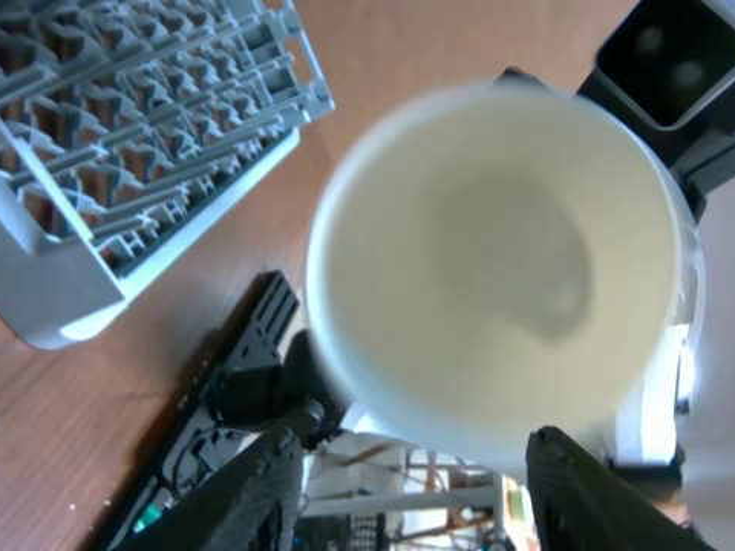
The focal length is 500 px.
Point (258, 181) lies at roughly 27 inches from the camera.
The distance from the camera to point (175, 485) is 17 inches.
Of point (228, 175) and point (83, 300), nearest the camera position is point (83, 300).
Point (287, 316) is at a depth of 26 inches.
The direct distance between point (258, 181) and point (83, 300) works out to 15 inches.
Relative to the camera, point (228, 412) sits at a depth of 19 inches.
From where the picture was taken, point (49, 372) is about 15 inches away.
